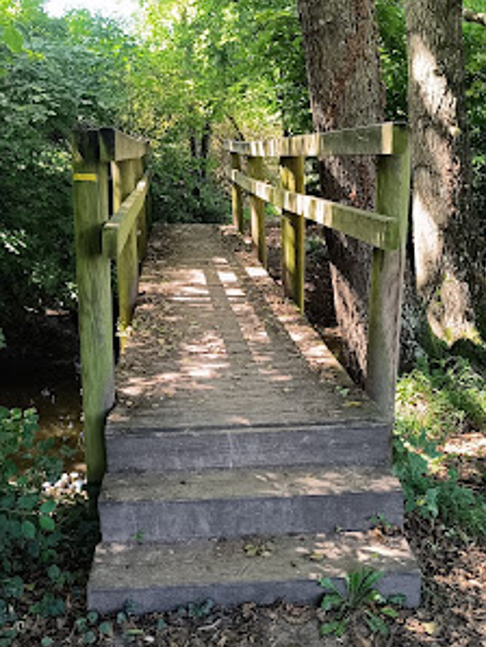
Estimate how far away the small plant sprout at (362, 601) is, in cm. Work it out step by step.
Endpoints: (318, 609), (397, 609)
True span ≈ 33.2 cm
Apparent span = 397 - 318 = 79 px
Focal length ≈ 770 px
Distance = focal length · true span / apparent span = 770 · 33.2 / 79 = 323.6 cm
